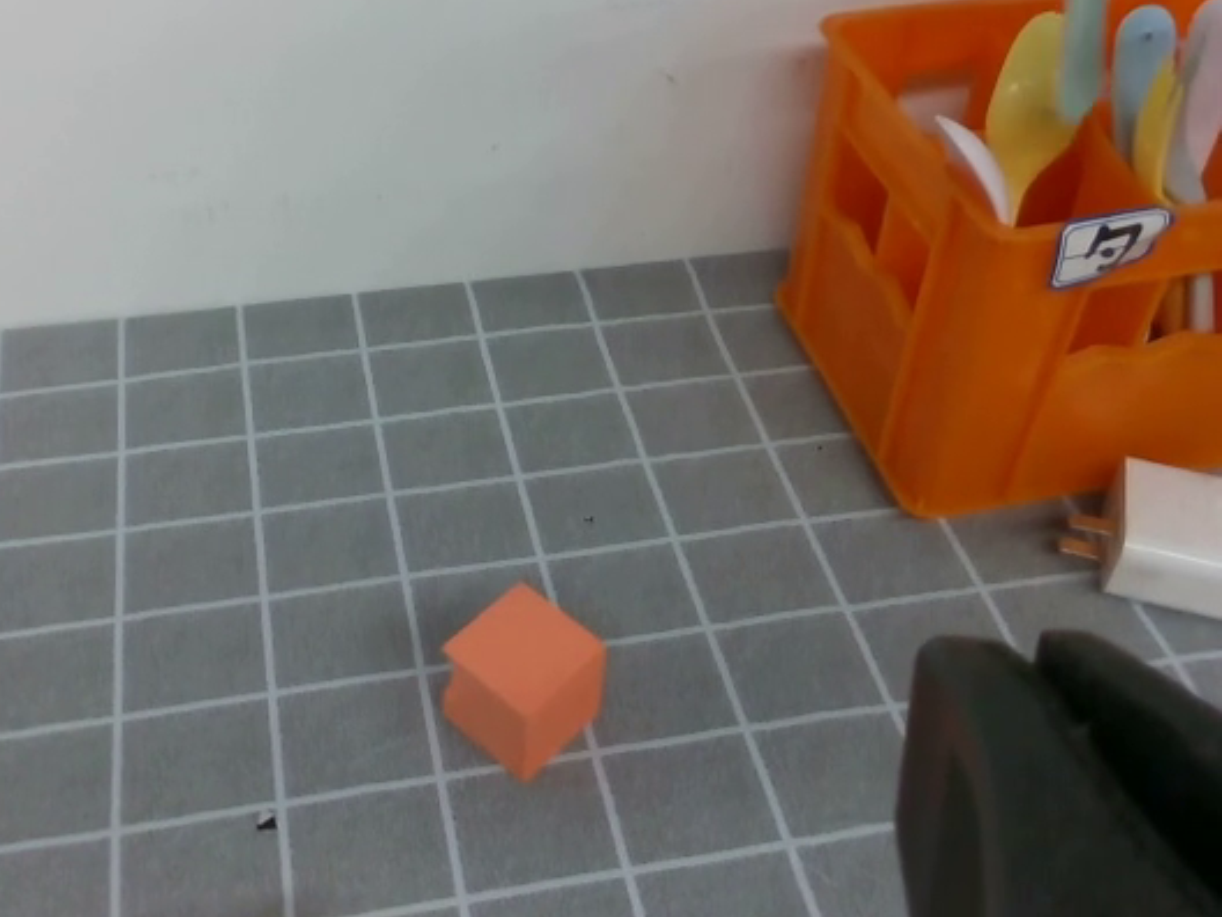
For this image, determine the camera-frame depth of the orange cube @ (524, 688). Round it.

17 inches from the camera.

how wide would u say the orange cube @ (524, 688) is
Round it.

2 inches, roughly.

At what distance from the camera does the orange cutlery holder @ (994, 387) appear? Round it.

Approximately 19 inches.

